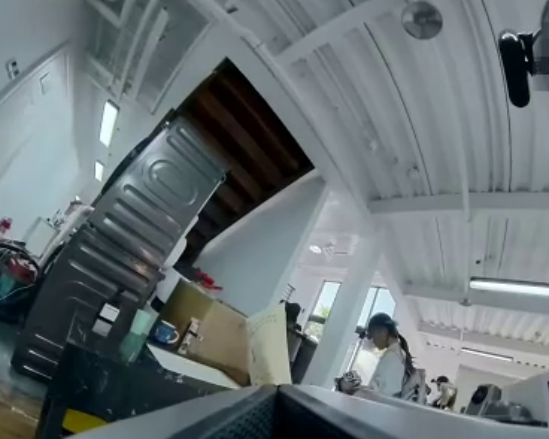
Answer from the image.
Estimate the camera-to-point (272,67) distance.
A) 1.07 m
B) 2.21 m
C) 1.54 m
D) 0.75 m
C) 1.54 m
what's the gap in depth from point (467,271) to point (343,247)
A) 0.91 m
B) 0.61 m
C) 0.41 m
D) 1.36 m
D) 1.36 m
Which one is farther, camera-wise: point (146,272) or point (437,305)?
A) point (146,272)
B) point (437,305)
B) point (437,305)
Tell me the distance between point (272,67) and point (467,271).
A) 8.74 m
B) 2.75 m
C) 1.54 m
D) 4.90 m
B) 2.75 m
